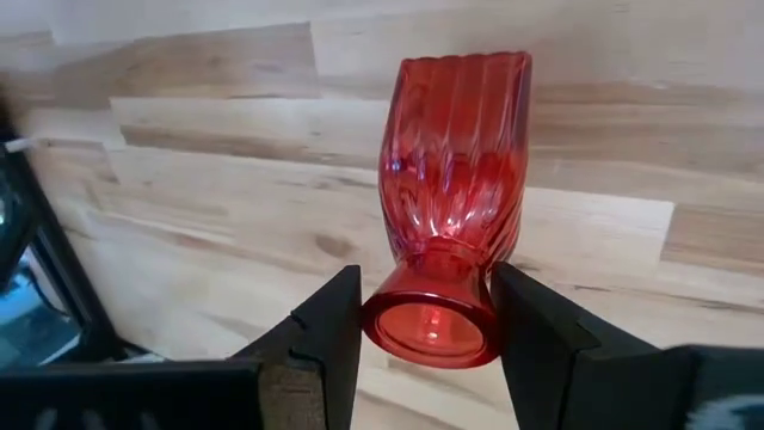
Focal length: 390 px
The red vase — how wide is it in reality in centimeters?
4 cm
